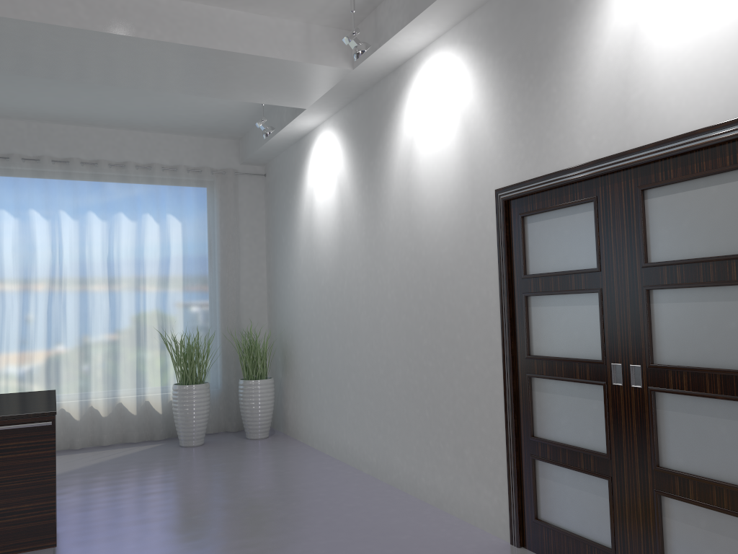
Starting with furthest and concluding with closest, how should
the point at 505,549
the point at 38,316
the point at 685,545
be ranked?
the point at 38,316 → the point at 505,549 → the point at 685,545

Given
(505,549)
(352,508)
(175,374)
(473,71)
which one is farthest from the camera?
(175,374)

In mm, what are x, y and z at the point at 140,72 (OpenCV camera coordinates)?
(-1710, -1527, 4775)

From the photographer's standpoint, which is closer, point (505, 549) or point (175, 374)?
point (505, 549)

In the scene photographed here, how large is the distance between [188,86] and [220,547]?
11.2ft

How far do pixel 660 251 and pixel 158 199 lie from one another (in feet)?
19.1

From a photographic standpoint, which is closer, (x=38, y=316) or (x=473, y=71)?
(x=473, y=71)

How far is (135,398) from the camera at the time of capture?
7017 millimetres

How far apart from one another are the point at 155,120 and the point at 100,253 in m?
1.57

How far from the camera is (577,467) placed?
324 centimetres

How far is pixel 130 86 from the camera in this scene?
5.07 m

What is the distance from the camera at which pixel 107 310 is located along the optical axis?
6.95m

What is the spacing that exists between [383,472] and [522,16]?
347 cm

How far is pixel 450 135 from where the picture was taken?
4220 mm

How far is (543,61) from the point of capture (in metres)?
3.42

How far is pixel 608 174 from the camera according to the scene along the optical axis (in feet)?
10.0

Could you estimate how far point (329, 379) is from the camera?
6110mm

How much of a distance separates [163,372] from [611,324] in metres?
5.45

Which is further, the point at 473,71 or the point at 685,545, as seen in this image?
the point at 473,71

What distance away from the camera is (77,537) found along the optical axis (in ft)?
13.3

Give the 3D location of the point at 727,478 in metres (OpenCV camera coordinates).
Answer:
(1.43, 0.80, 2.54)

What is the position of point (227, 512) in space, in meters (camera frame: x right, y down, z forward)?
(-0.99, 1.64, 4.45)

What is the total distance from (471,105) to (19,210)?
198 inches
